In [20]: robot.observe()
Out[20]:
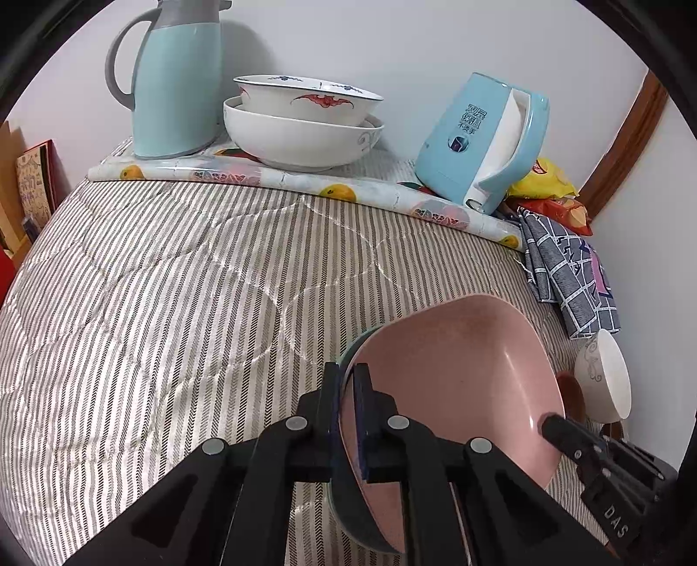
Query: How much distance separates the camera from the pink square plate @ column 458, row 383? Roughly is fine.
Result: 6 in
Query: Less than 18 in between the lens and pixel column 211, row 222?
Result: yes
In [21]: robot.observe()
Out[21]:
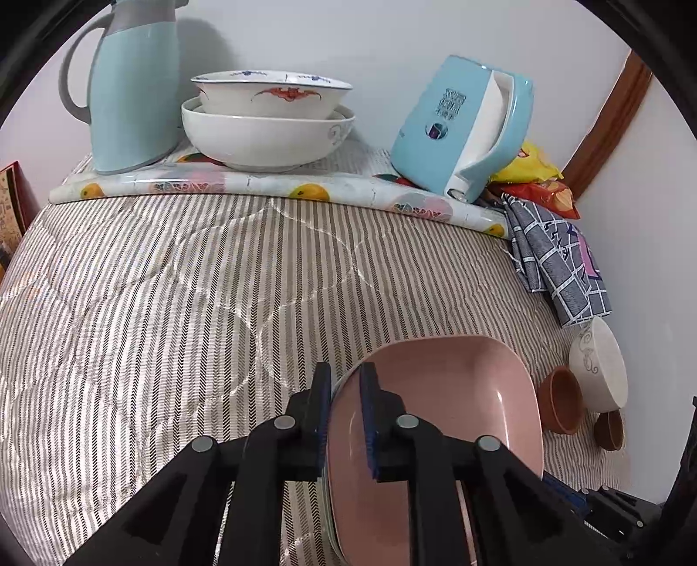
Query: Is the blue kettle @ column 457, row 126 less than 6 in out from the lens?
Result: no
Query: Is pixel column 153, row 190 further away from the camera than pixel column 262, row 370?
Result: yes
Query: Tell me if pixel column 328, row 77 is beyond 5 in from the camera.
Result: yes
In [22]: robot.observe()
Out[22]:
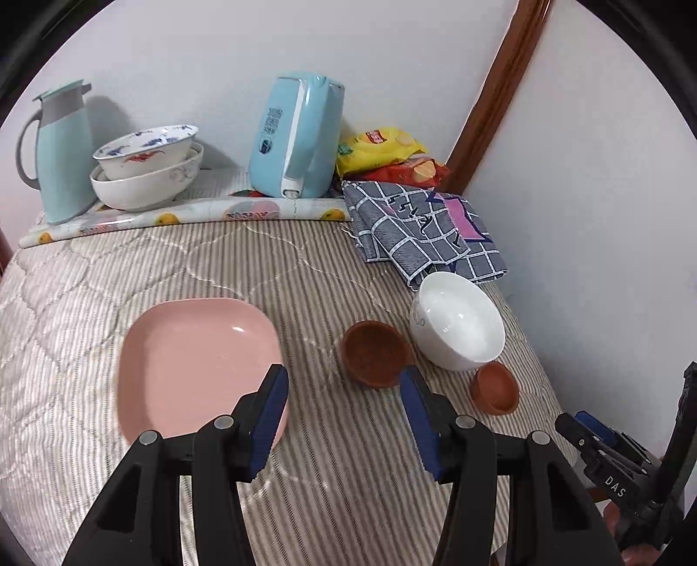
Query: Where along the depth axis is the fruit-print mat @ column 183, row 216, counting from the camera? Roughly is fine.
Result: 12 in
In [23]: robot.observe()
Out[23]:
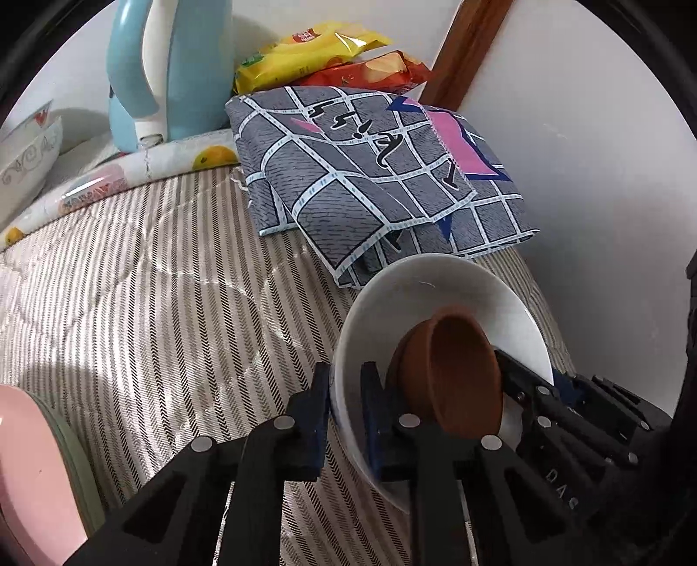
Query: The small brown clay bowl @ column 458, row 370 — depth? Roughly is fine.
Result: 5 in
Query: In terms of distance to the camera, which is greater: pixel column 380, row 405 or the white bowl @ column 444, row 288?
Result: the white bowl @ column 444, row 288
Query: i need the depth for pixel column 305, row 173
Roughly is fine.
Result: 5 in
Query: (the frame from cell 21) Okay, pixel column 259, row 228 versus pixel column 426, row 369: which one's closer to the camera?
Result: pixel column 426, row 369
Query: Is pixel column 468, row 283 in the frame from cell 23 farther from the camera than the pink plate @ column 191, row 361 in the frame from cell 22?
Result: no
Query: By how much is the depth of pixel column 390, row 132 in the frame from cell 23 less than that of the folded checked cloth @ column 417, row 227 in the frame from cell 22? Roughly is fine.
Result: 8 in
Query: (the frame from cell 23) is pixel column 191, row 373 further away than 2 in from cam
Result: yes
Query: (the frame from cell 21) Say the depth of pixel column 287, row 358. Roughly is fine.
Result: 7 in
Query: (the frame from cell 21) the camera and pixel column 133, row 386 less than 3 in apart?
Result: no
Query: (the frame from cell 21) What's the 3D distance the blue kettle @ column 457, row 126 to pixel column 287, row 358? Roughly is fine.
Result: 12 in
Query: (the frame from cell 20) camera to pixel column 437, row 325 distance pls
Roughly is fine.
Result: 6 in
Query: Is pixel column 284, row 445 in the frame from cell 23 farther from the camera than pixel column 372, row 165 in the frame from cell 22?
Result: no
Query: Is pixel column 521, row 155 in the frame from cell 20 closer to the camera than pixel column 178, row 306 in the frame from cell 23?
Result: no
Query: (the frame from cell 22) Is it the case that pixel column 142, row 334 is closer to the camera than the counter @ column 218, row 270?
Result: yes
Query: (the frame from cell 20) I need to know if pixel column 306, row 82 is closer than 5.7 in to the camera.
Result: no
